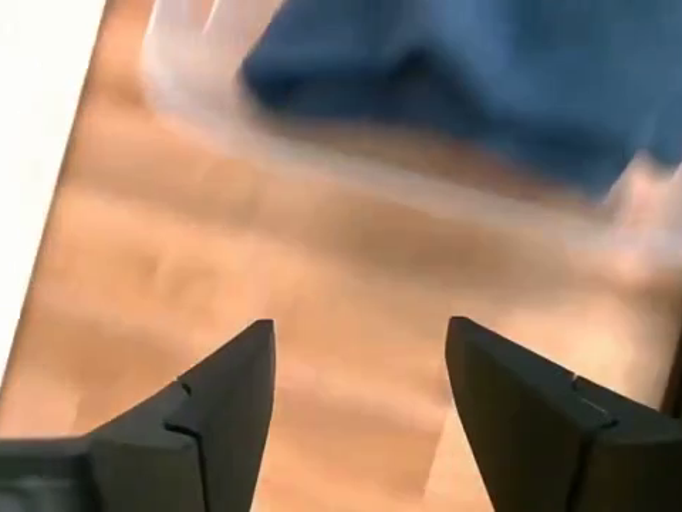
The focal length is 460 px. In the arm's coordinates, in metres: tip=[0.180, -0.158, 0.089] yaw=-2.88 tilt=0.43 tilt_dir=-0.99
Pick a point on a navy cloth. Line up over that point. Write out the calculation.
Navy cloth: at (529, 64)
Going straight down, the gripper lands at: (376, 308)
Gap right in the picture ≈ 0.055 m
Gap up in the picture ≈ 0.090 m
Picture right, in the arm's axes = (cos(yaw), sin(yaw)) = (cos(-2.88), sin(-2.88)) = (-0.966, -0.259)
Picture up, in the arm's axes = (-sin(yaw), cos(yaw)) = (0.259, -0.966)
Move = gap right × picture right + gap up × picture up = 0.055 × (-0.966, -0.259) + 0.090 × (0.259, -0.966) = (-0.030, -0.101) m
Goal = tip + move = (0.180, -0.158) + (-0.030, -0.101) = (0.150, -0.259) m
Distance to move = √((-0.030)² + (-0.101)²) = 0.105 m
Lined up already (within 0.02 m)? 0.105 ≥ 0.02, so no
